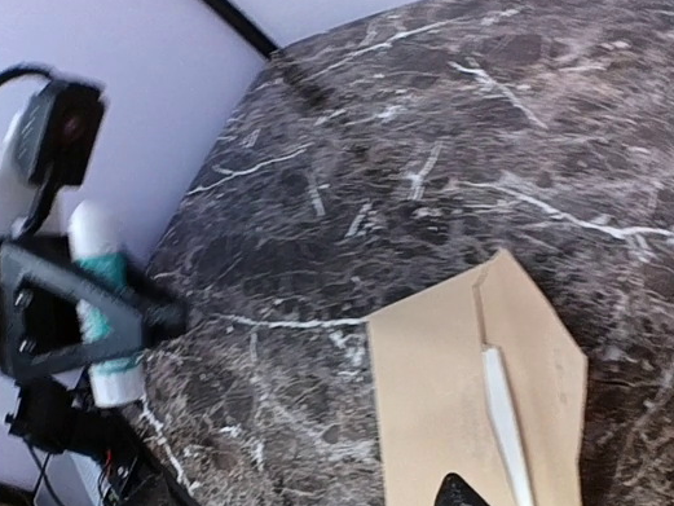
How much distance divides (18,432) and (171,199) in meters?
0.472

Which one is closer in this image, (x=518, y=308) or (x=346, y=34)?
(x=518, y=308)

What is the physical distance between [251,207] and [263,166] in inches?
2.88

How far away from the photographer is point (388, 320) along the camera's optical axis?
345mm

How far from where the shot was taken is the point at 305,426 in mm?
344

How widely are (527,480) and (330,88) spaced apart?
54.0 centimetres

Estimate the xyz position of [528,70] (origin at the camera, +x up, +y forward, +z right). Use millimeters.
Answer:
(179, 385, 189)

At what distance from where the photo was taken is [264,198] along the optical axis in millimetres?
558

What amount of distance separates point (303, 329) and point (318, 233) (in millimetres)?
106

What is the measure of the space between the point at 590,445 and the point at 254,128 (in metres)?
0.632

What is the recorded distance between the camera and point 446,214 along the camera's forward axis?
1.199 feet

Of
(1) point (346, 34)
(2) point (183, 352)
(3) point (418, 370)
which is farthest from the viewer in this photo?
(1) point (346, 34)

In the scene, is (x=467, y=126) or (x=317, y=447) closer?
(x=317, y=447)

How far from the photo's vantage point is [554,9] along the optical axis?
400mm

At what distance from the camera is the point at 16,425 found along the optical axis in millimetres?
384

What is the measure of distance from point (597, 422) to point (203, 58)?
0.849 meters

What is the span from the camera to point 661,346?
212 mm

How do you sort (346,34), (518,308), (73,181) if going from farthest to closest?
1. (346,34)
2. (518,308)
3. (73,181)

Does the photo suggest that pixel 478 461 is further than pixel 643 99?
No

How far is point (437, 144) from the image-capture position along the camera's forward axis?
41.3 centimetres

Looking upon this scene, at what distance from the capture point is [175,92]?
0.749 metres

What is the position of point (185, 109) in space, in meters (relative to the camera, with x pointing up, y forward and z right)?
(0.270, 0.764, -0.277)

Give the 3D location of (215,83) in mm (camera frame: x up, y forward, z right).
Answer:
(334, 804, -233)
